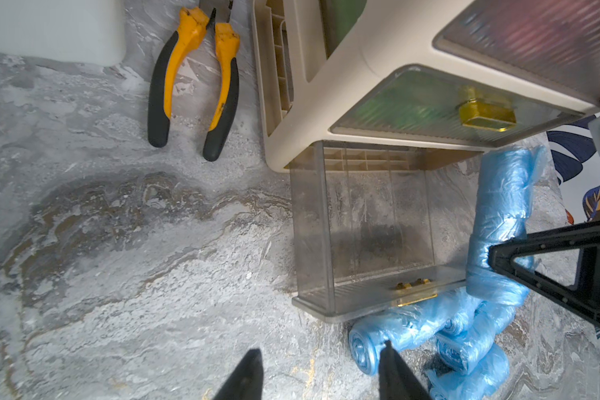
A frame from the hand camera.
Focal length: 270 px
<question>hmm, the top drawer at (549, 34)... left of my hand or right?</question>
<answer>Right.</answer>
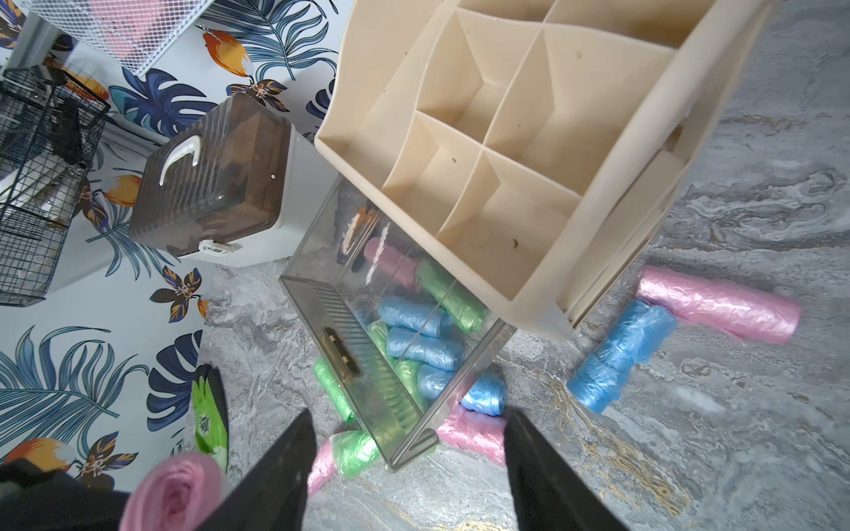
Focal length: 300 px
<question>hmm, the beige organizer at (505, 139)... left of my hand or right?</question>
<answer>Right.</answer>
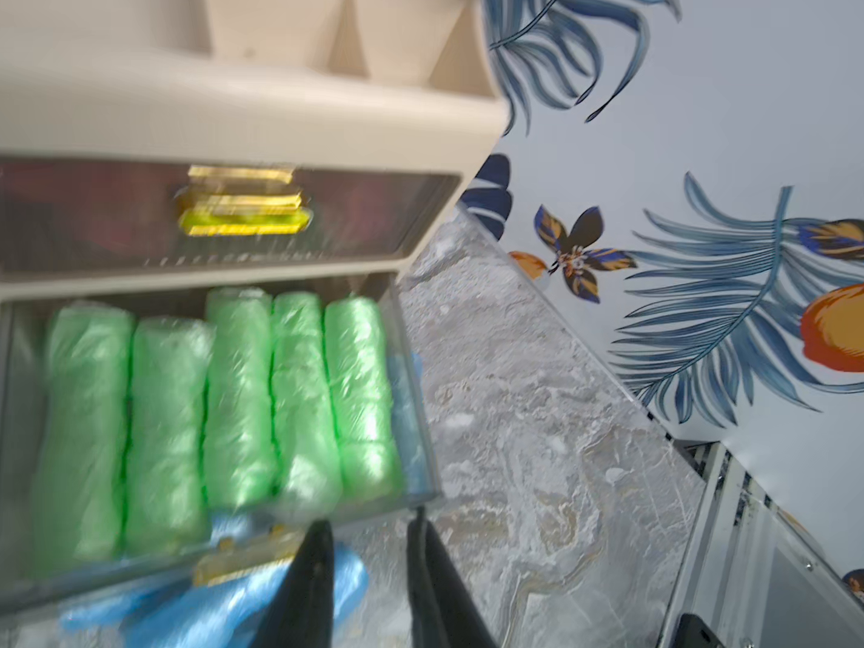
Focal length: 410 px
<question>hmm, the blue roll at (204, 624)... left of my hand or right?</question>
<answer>Left.</answer>
